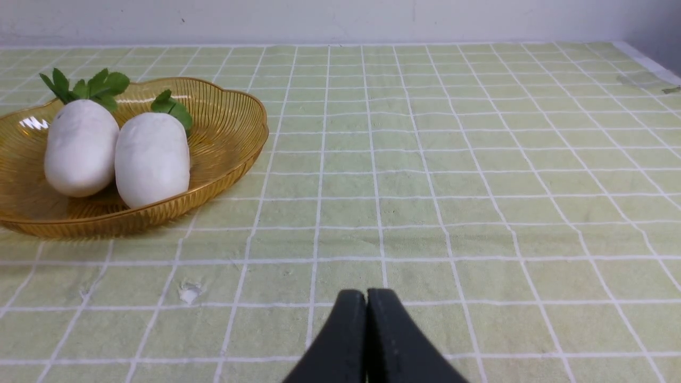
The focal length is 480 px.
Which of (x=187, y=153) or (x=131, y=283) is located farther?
(x=187, y=153)

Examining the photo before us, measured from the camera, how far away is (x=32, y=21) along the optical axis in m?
0.730

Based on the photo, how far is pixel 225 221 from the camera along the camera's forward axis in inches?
15.06

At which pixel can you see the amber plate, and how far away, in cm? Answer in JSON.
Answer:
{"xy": [229, 117], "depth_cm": 48.2}

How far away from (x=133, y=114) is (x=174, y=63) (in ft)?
0.696

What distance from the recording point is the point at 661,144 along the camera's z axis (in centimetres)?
48.4

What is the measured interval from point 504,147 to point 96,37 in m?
0.637

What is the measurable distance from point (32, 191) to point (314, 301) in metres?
0.266

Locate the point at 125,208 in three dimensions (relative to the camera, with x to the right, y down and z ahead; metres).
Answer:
(-0.180, 0.006, 0.388)

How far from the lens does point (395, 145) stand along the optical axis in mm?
482

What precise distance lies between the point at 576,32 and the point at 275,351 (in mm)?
693

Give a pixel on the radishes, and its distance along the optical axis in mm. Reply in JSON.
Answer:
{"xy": [151, 157], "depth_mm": 364}

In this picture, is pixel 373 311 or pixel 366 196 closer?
pixel 373 311

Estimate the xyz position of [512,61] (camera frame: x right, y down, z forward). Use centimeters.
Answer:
(22.5, -19.4, 67.5)

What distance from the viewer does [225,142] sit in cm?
47.0

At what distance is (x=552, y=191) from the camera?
0.416m

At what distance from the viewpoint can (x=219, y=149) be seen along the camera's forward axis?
0.465 metres

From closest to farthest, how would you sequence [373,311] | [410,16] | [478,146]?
1. [373,311]
2. [478,146]
3. [410,16]

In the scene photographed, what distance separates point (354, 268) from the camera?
0.338 m
